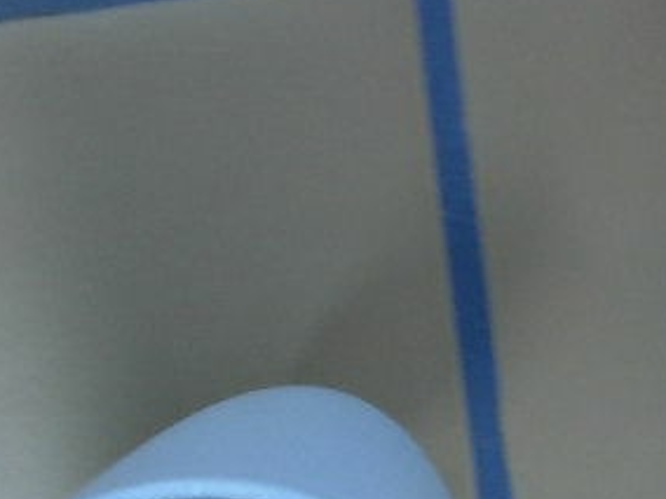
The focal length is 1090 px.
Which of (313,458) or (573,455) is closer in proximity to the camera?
(313,458)

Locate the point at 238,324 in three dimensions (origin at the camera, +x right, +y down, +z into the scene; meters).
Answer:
(-0.025, 0.020, 0.290)

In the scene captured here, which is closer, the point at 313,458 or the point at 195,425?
the point at 313,458

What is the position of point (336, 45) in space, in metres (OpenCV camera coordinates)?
(0.001, -0.054, 0.293)

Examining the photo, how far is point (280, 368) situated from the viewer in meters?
0.29

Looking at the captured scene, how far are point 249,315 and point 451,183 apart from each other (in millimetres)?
64

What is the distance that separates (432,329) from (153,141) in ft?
0.29

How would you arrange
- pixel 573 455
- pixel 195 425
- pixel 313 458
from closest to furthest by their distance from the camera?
pixel 313 458 → pixel 195 425 → pixel 573 455

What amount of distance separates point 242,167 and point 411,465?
97 millimetres

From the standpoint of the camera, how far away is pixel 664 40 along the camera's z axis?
0.957ft

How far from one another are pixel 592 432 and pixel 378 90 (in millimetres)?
108

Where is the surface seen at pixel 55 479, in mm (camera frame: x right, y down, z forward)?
(-73, 61, 289)

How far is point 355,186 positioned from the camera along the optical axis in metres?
0.29

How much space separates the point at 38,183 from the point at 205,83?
0.167 feet

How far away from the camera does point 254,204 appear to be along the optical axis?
291mm

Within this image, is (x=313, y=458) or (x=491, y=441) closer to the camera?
(x=313, y=458)

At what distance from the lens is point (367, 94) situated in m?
0.29

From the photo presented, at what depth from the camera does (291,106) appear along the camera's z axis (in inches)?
11.51

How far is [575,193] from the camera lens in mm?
291

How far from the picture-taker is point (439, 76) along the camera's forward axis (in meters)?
0.29

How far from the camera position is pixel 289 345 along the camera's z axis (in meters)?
0.29

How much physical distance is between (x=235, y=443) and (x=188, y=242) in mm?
118

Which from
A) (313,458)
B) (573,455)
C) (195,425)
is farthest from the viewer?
(573,455)
